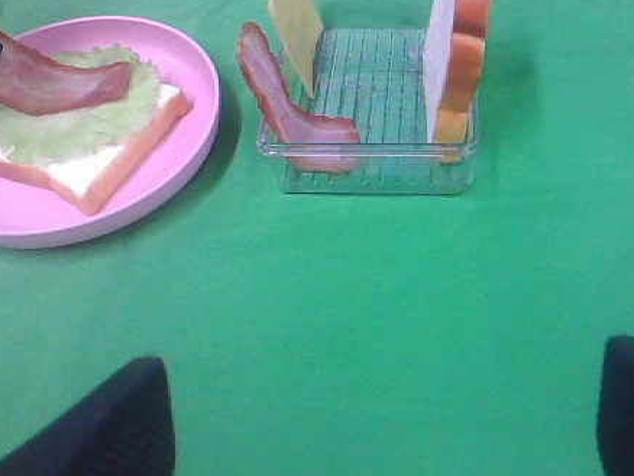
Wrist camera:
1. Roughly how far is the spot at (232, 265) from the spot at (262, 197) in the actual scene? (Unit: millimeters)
55 mm.
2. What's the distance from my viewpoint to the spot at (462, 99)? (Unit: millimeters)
425 mm.
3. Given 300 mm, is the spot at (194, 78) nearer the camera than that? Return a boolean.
False
